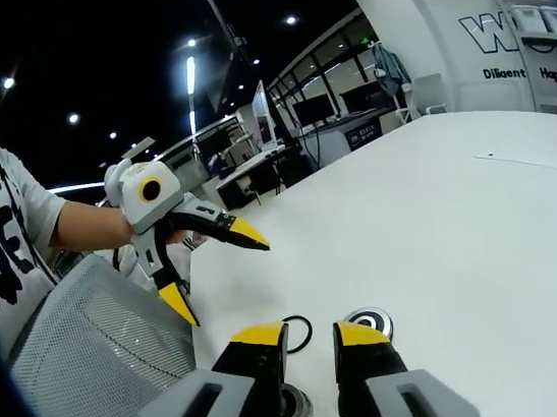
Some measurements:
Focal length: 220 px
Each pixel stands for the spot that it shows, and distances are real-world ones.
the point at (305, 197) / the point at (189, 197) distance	310 millimetres
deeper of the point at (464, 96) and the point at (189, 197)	the point at (464, 96)
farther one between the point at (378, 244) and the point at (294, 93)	the point at (294, 93)
